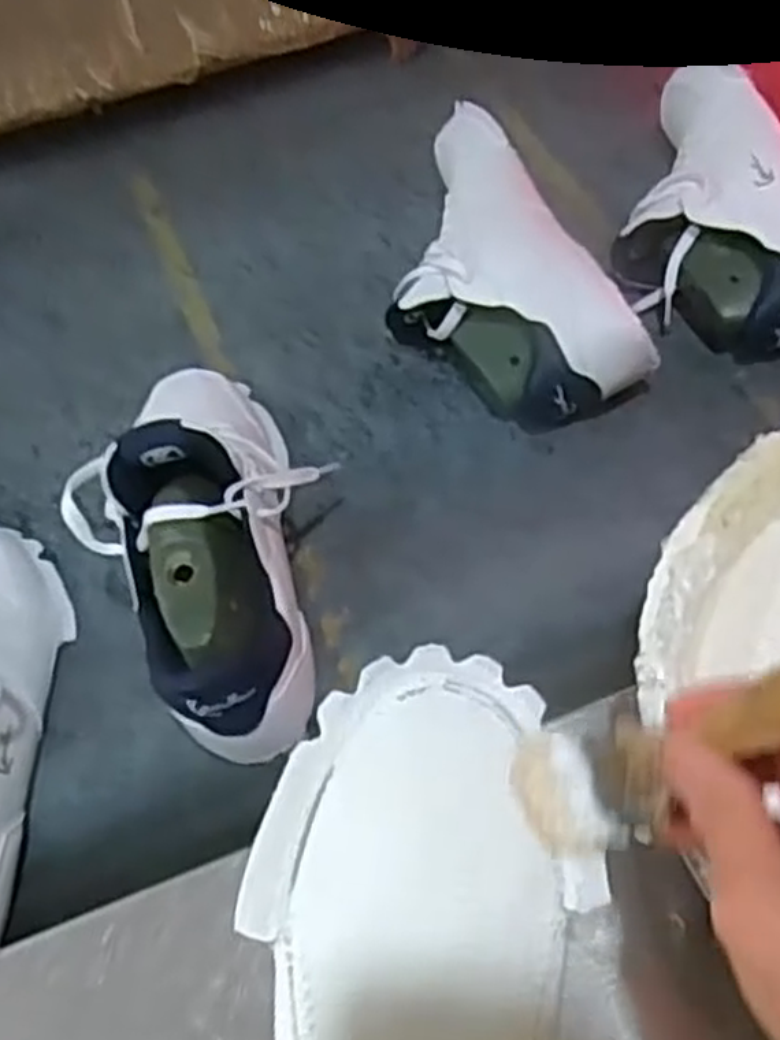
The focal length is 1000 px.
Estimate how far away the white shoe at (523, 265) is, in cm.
71.3
